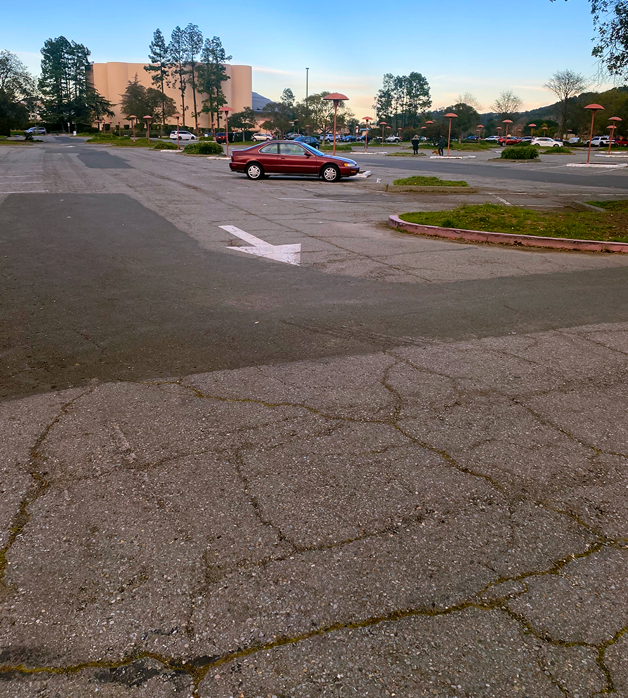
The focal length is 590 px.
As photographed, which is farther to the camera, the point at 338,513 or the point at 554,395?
the point at 554,395

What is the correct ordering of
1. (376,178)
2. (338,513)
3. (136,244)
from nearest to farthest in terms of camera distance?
(338,513)
(136,244)
(376,178)

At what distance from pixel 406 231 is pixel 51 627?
37.3 feet

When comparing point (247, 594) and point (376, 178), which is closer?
point (247, 594)

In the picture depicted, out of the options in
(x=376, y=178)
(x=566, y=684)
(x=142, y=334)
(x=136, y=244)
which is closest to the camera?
(x=566, y=684)

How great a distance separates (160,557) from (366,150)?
67.7 m

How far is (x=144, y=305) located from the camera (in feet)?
23.0

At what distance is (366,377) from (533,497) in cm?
190

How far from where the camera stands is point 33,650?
2.33m

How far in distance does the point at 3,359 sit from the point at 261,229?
7920mm

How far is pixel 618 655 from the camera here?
232 cm

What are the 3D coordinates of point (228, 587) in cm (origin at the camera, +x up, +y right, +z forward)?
(-107, -38, 265)

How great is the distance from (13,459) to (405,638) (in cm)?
265

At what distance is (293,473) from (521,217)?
11.5m

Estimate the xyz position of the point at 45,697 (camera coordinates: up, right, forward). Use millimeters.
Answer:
(-1250, -963, 2125)

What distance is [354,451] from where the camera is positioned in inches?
151

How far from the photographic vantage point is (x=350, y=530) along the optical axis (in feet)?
10.0

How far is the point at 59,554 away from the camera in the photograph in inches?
113

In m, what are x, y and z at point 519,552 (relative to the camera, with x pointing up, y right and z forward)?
(-1.00, 1.01, 2.92)

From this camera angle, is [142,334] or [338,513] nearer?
[338,513]

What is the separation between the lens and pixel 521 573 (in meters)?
2.77

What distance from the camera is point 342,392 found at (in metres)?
4.71

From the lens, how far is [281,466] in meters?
3.63
